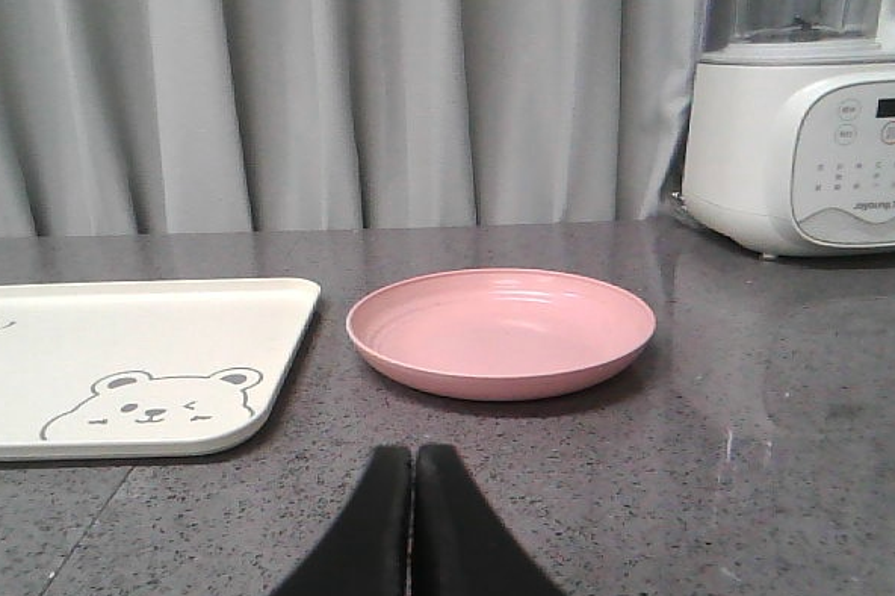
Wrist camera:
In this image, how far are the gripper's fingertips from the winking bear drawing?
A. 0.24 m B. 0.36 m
B

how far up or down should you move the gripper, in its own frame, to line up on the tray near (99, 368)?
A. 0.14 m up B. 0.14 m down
B

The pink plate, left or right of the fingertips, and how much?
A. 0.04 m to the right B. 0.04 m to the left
A

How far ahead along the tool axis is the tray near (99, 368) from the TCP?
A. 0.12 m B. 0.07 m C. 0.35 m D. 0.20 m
C

